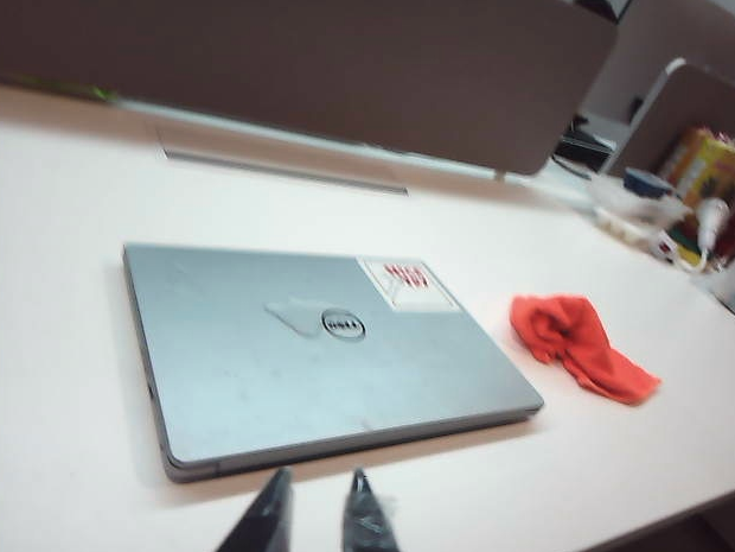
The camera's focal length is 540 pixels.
- Does the surface at (624,146) lie beyond 70 centimetres of the camera? Yes or no?
- yes
- Looking at this photo, what's the depth of the surface at (522,397)?
- 47.4 centimetres
- distance from the surface at (595,296) to the surface at (722,380)?
- 19.0 centimetres
- What distance separates the surface at (695,36) from the surface at (114,11)?
- 125.2 centimetres
- distance the surface at (624,146) and the surface at (522,397)
- 93.1 centimetres
